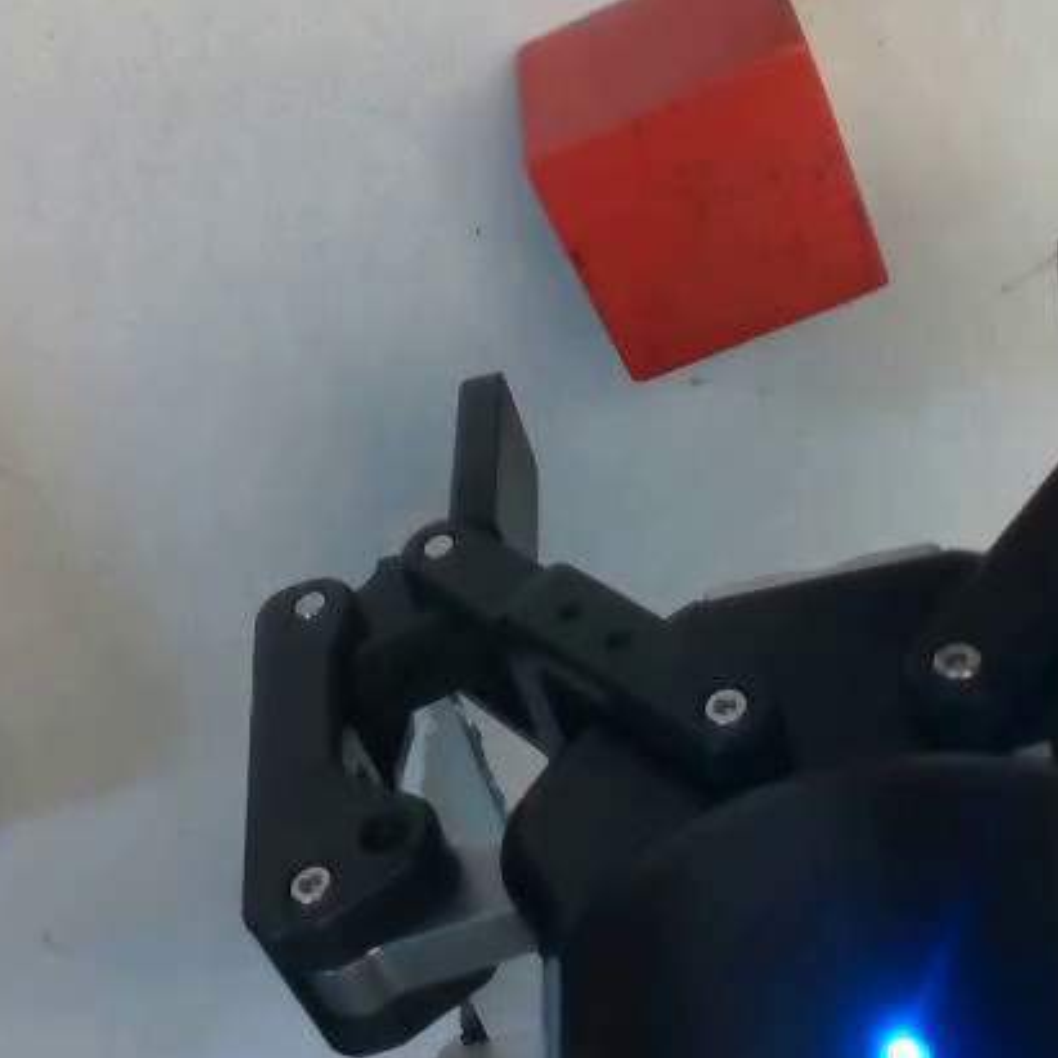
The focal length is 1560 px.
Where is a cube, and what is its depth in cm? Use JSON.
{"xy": [688, 171], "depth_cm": 25.7}
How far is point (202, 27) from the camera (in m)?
0.288
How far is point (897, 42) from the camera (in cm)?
29.8
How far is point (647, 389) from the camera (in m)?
0.344
